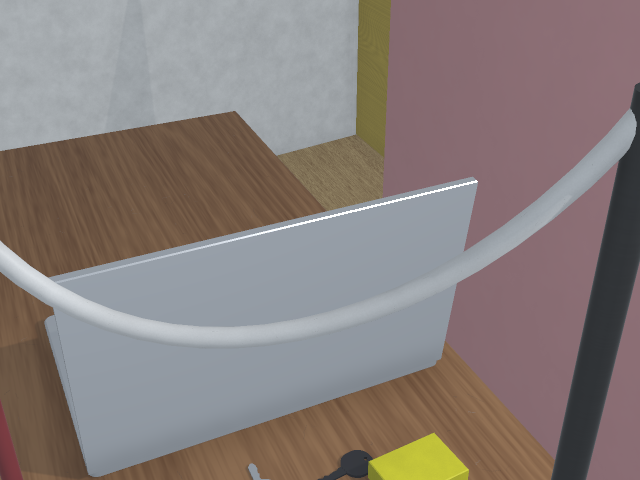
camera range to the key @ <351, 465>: 689 mm
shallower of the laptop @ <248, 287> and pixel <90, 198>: the laptop @ <248, 287>
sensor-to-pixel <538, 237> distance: 1148 mm
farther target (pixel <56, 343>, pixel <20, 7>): pixel <20, 7>
